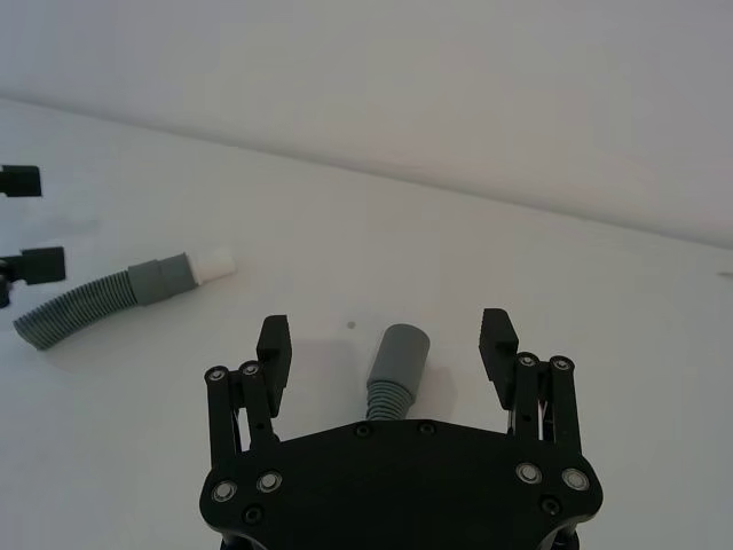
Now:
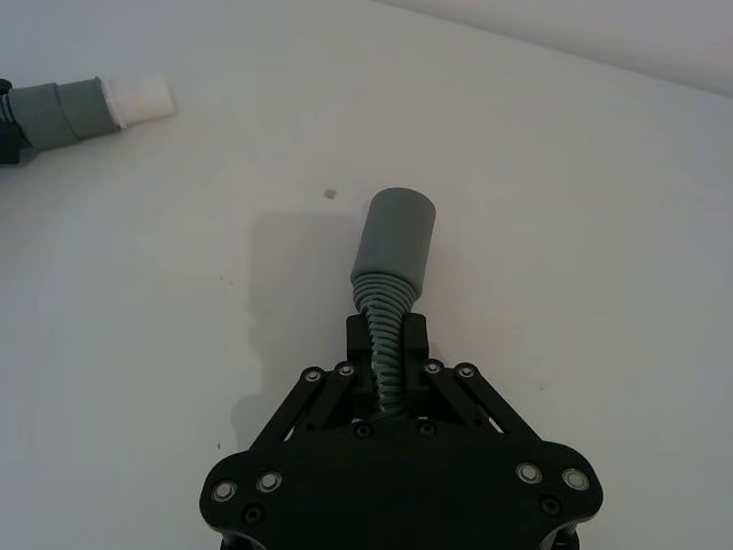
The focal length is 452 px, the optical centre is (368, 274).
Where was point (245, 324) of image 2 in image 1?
[295, 425]
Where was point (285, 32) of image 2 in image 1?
[311, 206]
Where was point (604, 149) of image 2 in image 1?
[549, 279]
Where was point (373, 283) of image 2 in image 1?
[381, 389]
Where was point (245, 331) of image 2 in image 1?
[296, 430]
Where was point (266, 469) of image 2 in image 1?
on the gripper
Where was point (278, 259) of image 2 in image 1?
[316, 375]
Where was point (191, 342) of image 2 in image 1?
hidden
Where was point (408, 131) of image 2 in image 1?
[404, 275]
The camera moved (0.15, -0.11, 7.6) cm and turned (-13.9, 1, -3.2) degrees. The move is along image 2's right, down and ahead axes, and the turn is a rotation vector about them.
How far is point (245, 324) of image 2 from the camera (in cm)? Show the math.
Same point in image 1: (295, 425)
Lens distortion: small
Without the rotation = (295, 425) rotated by (13.9, -1, 3.2) degrees = (286, 306)
Disparity in x = 286 − 245 = 41 px
Pixels from centre = 286 − 368 = -82 px
Depth = (focal length × move right − pixels from centre × move ahead) / disparity = (452 × 0.15 − (-82) × 7.6) / 41 = (67.8 − (-623.2)) / 41 = 691 / 41 = 16.9 cm
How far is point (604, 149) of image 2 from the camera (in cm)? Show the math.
Same point in image 1: (549, 279)
Lens distortion: small
Without the rotation = (549, 279) rotated by (13.9, -1, 3.2) degrees = (547, 178)
Disparity in x = 547 − 604 = -57 px
Pixels from centre = 547 − 368 = 179 px
Depth = (focal length × move right − pixels from centre × move ahead) / disparity = (452 × 0.15 − 179 × 7.6) / (-57) = (67.8 − 1360.4) / (-57) = -1292.6 / (-57) = 22.7 cm
